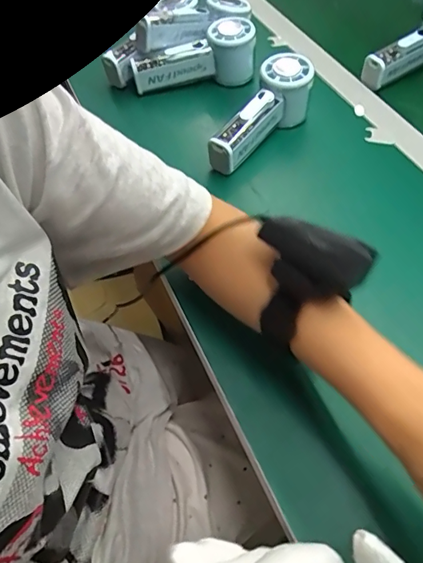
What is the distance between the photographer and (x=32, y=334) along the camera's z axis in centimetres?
26.3

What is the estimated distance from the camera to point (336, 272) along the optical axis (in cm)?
26.4

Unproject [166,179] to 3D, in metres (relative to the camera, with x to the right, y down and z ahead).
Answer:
(-0.031, -0.071, 0.314)

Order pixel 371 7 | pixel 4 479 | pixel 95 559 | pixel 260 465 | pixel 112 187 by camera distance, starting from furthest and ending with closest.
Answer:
pixel 371 7 → pixel 95 559 → pixel 260 465 → pixel 112 187 → pixel 4 479

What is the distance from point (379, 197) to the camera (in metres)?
0.509

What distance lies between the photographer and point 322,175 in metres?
0.528

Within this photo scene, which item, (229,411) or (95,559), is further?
(95,559)

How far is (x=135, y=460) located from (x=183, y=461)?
4.9cm

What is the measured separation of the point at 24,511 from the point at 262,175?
0.428 metres

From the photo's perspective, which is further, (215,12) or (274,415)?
(215,12)

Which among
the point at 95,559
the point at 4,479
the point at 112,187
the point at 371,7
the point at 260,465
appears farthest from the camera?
the point at 371,7

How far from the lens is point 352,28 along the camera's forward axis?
1131mm

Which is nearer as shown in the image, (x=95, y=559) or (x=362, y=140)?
(x=95, y=559)

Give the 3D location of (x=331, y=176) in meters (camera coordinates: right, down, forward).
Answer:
(0.139, -0.122, 0.526)

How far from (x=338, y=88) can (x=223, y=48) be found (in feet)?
0.504

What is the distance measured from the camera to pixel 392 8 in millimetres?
1026

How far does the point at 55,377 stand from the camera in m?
0.277

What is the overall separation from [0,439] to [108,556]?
9.20 inches

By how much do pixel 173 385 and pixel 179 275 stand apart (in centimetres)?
18.3

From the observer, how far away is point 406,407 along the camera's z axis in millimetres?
249

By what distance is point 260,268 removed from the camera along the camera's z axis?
1.002 ft

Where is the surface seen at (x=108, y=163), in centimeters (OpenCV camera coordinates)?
(-6.4, -7.4, 28.0)

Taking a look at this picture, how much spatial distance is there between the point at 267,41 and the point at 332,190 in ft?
0.853
